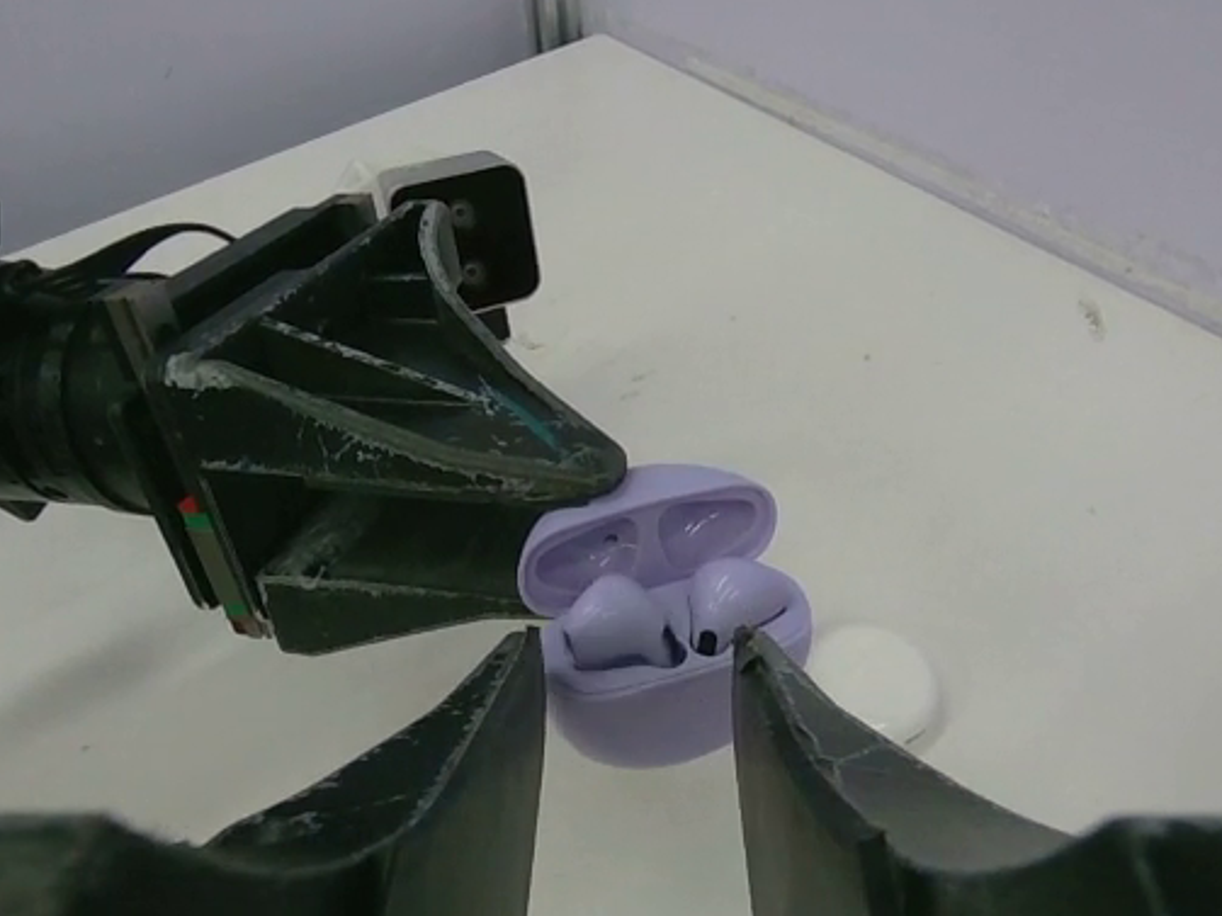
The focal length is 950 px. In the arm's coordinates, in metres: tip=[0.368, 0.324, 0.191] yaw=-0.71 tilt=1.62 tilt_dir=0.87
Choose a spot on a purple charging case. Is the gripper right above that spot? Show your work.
Purple charging case: pixel (676, 518)
Where the gripper would land: (639, 676)
Error right in the picture ≈ 0.006 m
Error up in the picture ≈ 0.026 m
Picture right, in the arm's axes = (cos(yaw), sin(yaw)) = (cos(-0.71), sin(-0.71)) = (0.758, -0.652)
Picture up, in the arm's axes = (-sin(yaw), cos(yaw)) = (0.652, 0.758)
Move = error right × picture right + error up × picture up = 0.006 × (0.758, -0.652) + 0.026 × (0.652, 0.758) = (0.021, 0.016) m
Goal = tip + move = (0.368, 0.324) + (0.021, 0.016) = (0.389, 0.340) m
Length of the move = √(0.021² + 0.016²) = 0.026 m
Lined up (within 0.02 m)? 0.026 ≥ 0.02, so no
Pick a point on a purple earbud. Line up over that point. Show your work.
Purple earbud: pixel (734, 591)
Where the gripper would land: (639, 676)
Error right in the picture ≈ 0.016 m
Error up in the picture ≈ 0.014 m
Picture right, in the arm's axes = (cos(yaw), sin(yaw)) = (cos(-0.71), sin(-0.71)) = (0.758, -0.652)
Picture up, in the arm's axes = (-sin(yaw), cos(yaw)) = (0.652, 0.758)
Move = error right × picture right + error up × picture up = 0.016 × (0.758, -0.652) + 0.014 × (0.652, 0.758) = (0.021, 0.000) m
Goal = tip + move = (0.368, 0.324) + (0.021, 0.000) = (0.389, 0.324) m
Length of the move = √(0.021² + 0.000²) = 0.021 m
Already lined up (within 0.02 m)? 0.021 ≥ 0.02, so no
